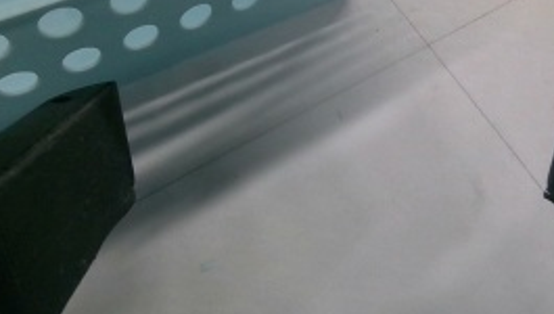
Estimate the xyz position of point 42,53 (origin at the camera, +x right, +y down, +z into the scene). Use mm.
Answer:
(-51, -23, 102)

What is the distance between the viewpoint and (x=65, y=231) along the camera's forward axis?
0.074m

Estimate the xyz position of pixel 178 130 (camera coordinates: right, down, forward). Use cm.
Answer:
(-2.7, -0.7, 13.0)

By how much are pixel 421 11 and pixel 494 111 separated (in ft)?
0.142

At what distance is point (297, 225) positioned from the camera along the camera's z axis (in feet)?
0.407

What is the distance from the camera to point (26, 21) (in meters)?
0.091

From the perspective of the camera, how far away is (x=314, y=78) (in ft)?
0.461

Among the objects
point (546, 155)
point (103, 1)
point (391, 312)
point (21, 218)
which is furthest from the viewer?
point (546, 155)

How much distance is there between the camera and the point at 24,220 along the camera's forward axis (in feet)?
0.213

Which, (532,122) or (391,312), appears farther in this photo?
(532,122)

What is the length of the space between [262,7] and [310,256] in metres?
0.072

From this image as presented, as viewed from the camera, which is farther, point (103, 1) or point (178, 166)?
point (178, 166)

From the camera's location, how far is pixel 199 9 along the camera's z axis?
0.116 m

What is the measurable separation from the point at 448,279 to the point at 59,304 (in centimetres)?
9.5

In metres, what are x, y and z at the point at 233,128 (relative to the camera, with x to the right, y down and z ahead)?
(-0.012, -0.008, 0.132)

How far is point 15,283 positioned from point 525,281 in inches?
4.81

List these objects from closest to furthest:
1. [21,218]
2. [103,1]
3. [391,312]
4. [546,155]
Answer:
[21,218] < [103,1] < [391,312] < [546,155]

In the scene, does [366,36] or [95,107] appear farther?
[366,36]

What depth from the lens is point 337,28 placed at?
14.8 cm

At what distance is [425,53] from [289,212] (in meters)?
0.072

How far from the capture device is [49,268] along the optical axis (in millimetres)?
71

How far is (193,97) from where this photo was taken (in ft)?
0.441
